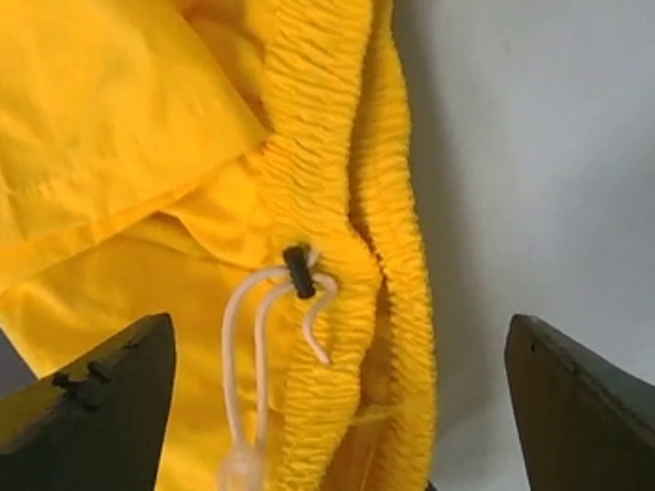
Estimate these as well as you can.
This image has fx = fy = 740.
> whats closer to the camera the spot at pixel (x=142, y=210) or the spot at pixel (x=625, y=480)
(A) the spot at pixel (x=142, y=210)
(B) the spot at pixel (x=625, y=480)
B
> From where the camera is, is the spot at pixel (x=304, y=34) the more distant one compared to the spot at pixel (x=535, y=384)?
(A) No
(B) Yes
B
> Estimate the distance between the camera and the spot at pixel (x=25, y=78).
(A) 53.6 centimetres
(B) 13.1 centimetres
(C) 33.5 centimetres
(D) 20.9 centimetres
C
